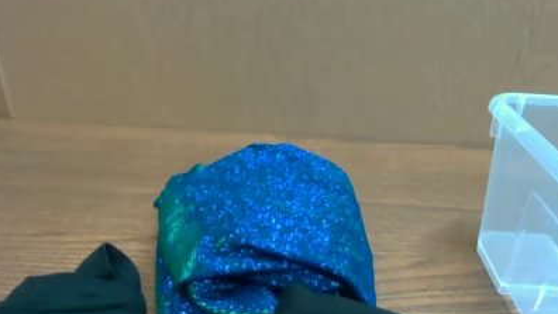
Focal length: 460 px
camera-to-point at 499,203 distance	36.1 centimeters
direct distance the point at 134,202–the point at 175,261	18.4 centimeters
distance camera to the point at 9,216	43.4 centimeters
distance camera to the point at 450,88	58.9 centimeters
